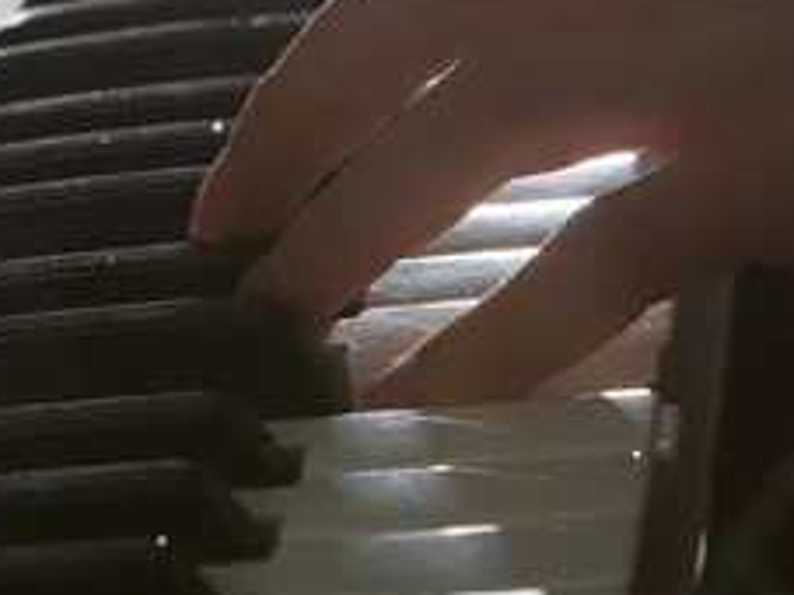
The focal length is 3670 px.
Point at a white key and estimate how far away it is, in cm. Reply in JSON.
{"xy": [438, 561], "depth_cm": 45.2}
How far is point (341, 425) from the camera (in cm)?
48.4
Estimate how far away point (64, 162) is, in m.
0.553
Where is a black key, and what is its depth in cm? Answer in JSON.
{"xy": [43, 365], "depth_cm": 49.6}
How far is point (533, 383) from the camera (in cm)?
48.8
